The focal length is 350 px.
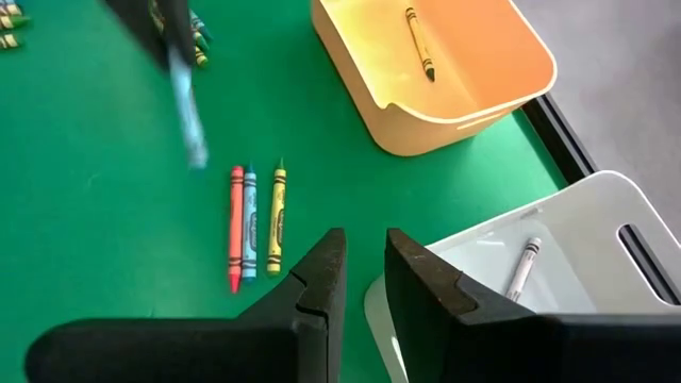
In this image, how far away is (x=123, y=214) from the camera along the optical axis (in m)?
0.24

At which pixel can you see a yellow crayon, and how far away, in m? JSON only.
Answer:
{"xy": [278, 221], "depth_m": 0.252}

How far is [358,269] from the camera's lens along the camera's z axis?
0.26m

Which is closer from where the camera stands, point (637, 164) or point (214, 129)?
point (214, 129)

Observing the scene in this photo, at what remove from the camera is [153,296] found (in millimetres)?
225

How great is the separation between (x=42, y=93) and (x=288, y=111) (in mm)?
187

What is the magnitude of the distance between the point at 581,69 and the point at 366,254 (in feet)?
6.42

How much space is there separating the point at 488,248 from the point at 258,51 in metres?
0.26

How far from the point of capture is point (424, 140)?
26.0cm

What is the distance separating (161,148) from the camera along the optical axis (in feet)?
0.86

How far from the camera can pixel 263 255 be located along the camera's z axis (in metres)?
0.25

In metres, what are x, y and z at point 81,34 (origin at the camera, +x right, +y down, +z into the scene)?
(-0.214, -0.131, 0.287)

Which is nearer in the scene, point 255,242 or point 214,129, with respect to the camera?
point 255,242

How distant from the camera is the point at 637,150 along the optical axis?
155.3 cm

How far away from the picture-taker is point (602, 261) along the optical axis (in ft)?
0.86

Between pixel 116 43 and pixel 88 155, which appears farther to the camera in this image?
pixel 116 43

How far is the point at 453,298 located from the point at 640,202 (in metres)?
0.24

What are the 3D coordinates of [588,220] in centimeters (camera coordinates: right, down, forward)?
(19.1, 2.2, 26.2)
